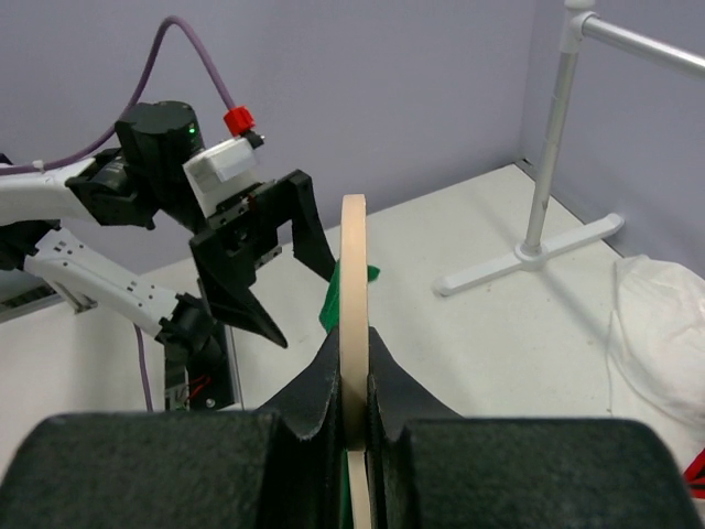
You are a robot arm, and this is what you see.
depth check: point x=299, y=79 vs point x=89, y=263, which is farther
Use a full sentence.
Given point x=299, y=79 and point x=89, y=263, the farther one from the lens is point x=299, y=79.

What's the range from the camera to point x=455, y=387? Use a full sentence.
Point x=455, y=387 appears at a camera distance of 65.3 cm.

How far away from the viewer does point x=534, y=366 sit? Use a full sentence.
Point x=534, y=366 sits 65.4 cm from the camera.

How long would a straight line from point x=376, y=200 to point x=171, y=259 be? Use a full sentence.
Point x=376, y=200 and point x=171, y=259 sit about 47.2 cm from each other.

Could you check which is nearer to the camera, point x=295, y=180 or point x=376, y=200? Use a full sentence.
Of point x=295, y=180 and point x=376, y=200, the camera is closer to point x=295, y=180.

